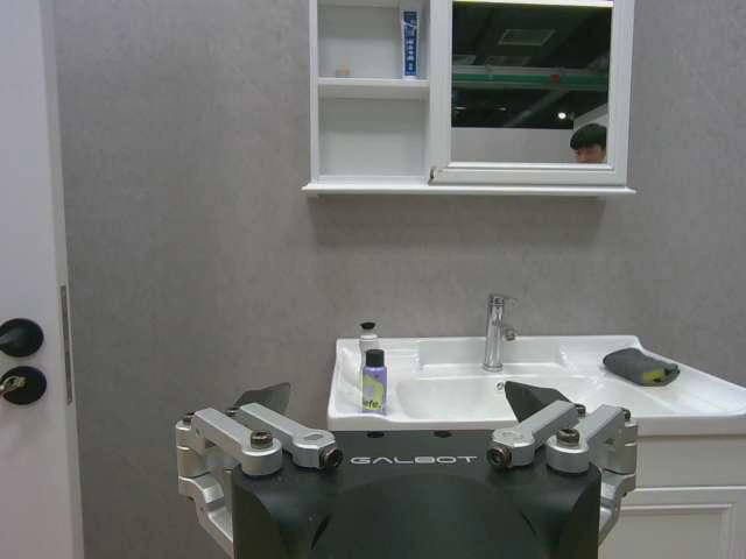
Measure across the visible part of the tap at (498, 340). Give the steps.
True size ≈ 18.8 cm
Opposite edges: (496, 371), (502, 296)
Size in the image = √((502 − 496)² + (371 − 296)²) = 75 px
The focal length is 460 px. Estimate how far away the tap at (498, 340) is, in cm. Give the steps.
Distance = focal length × true size / size in the image = 460 × 18.8 / 75 = 115.3 cm
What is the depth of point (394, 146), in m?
1.15
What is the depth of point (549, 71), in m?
1.07
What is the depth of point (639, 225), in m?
1.21
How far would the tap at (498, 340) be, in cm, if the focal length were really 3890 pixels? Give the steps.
Distance = focal length × true size / size in the image = 3890 × 18.8 / 75 = 975.1 cm
